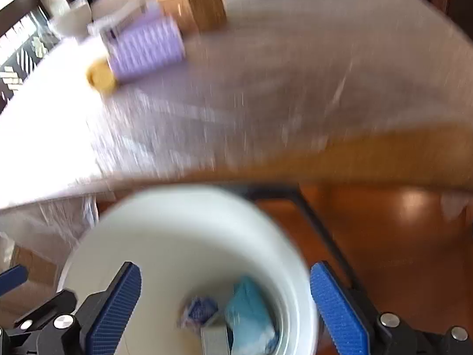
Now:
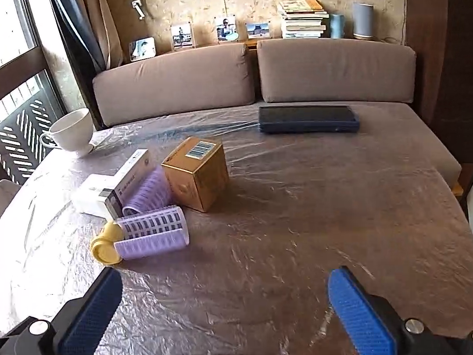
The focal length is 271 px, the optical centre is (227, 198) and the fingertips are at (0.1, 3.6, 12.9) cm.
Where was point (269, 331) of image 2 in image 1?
[274, 104]
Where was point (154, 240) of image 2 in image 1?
[148, 49]
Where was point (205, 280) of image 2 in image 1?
[202, 78]
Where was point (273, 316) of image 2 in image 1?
[277, 92]
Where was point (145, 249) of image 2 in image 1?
[141, 62]
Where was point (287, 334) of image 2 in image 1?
[296, 106]
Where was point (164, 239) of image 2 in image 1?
[159, 47]
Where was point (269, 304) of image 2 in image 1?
[272, 84]
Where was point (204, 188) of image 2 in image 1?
[200, 13]
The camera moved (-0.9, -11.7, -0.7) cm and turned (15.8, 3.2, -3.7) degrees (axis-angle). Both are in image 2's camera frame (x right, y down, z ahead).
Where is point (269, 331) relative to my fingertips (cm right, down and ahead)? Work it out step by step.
Match in image 1: (274, 104)
Lens distortion: too large to triangulate
Depth by eye ≈ 19.3 cm
Right of the camera ≈ 3.3 cm
Down from the camera ≈ 10.5 cm
From the fingertips = (right, down, depth) - fingertips = (3.3, 10.5, 19.3) - (0.1, 3.6, 12.9) = (3.2, 6.9, 6.4) cm
Between the fingers? no
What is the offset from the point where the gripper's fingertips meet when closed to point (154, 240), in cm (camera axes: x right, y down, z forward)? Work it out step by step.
Match in image 1: (148, 49)
Lens distortion: too large to triangulate
Depth by eye ≈ 24.3 cm
Right of the camera ≈ -6.8 cm
Down from the camera ≈ 3.9 cm
From the fingertips = (right, down, depth) - fingertips = (-6.8, 3.9, 24.3) - (0.1, 3.6, 12.9) = (-6.9, 0.3, 11.4) cm
Between the fingers? no
